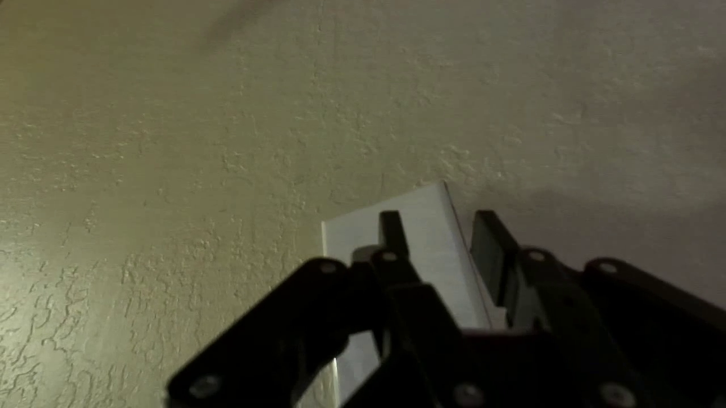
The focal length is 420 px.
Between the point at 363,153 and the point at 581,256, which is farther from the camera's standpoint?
the point at 363,153

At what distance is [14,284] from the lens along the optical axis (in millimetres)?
374

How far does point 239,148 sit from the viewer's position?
1.127 feet

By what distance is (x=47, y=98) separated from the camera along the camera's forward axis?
1.913 feet

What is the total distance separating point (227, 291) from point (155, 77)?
1.087 feet

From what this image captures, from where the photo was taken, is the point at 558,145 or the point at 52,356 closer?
the point at 558,145

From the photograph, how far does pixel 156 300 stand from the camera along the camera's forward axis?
29.1cm

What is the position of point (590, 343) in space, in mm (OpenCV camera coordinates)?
(45, 27, 82)

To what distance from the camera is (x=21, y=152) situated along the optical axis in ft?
1.713

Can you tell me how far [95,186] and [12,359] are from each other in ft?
0.533

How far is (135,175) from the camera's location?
1.269 ft

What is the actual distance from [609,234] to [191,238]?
0.881 feet

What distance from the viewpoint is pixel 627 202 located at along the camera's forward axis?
0.200 m

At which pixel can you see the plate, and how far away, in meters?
[434,238], 0.226 meters

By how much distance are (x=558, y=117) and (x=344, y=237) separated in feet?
0.467

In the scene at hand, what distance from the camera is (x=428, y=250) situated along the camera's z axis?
0.734ft

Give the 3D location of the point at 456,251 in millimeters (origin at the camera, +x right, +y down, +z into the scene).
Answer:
(48, 24, 217)

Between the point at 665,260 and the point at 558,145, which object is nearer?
the point at 665,260
